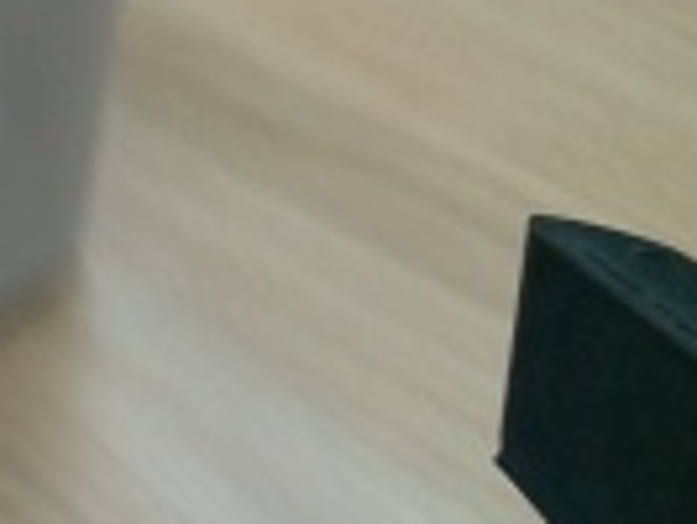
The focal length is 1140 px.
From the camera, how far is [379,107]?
272 mm

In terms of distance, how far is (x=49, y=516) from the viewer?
18.4cm

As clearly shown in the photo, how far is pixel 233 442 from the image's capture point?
20.2 cm

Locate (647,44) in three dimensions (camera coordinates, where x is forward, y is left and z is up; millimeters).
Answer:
(312, -72, 55)

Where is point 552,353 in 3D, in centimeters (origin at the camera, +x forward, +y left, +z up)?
(10.4, -1.6, -0.8)

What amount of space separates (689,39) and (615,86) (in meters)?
0.033

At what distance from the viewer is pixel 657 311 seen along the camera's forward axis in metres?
0.092

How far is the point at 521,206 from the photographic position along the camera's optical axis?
260mm

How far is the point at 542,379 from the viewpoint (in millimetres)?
106

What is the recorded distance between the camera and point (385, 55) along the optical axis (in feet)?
0.939

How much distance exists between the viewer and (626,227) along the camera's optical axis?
0.862 ft

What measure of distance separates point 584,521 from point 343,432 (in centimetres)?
11.2

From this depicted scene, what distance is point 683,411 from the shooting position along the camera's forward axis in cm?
8.8

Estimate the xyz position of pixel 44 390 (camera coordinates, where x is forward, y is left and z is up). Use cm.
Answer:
(19.9, 5.4, -2.3)
